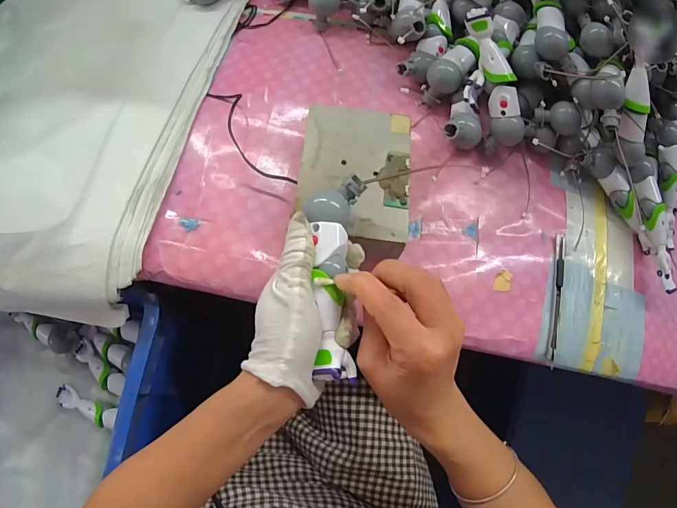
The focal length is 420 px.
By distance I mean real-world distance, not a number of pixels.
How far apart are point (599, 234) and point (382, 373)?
0.313 metres

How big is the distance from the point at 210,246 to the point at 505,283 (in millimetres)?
277

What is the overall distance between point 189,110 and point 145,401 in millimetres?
328

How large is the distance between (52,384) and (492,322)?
0.577 metres

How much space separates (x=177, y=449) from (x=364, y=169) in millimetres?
261

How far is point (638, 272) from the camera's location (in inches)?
15.53

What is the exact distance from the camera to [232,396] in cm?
25.8

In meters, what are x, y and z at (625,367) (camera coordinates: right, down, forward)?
(0.315, 0.113, 0.367)

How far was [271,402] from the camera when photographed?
0.260 metres

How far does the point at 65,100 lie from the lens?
416 millimetres

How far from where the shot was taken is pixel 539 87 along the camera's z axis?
0.429 metres

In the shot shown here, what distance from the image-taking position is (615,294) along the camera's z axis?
38.8 centimetres

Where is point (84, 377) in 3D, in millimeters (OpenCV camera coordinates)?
(-357, 172, 499)

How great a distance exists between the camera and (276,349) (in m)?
0.255

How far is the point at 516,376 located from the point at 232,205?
70.9 centimetres

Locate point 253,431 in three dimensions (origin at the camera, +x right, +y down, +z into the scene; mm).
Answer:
(-56, 120, 265)

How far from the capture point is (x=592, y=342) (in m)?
0.370

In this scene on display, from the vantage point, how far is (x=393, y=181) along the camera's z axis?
0.343m
